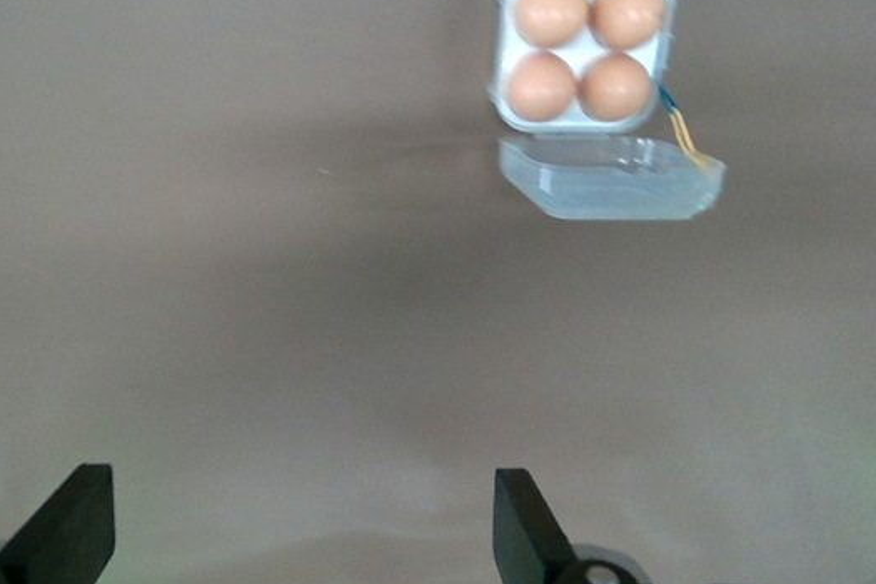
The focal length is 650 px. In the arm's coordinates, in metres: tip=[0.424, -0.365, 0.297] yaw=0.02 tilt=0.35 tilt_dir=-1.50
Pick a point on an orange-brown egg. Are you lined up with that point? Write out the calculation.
Orange-brown egg: at (618, 85)
Where the gripper would land: (322, 139)
Error right in the picture ≈ 0.175 m
Error up in the picture ≈ 0.044 m
Picture right, in the arm's axes = (cos(yaw), sin(yaw)) = (cos(0.02), sin(0.02)) = (1.000, 0.020)
Picture up, in the arm's axes = (-sin(yaw), cos(yaw)) = (-0.020, 1.000)
Move = error right × picture right + error up × picture up = 0.175 × (1.000, 0.020) + 0.044 × (-0.020, 1.000) = (0.174, 0.048) m
Target = tip + move = (0.424, -0.365) + (0.174, 0.048) = (0.598, -0.317) m
Length of the move = √(0.174² + 0.048²) = 0.180 m
Lined up (within 0.02 m)? 0.180 ≥ 0.02, so no
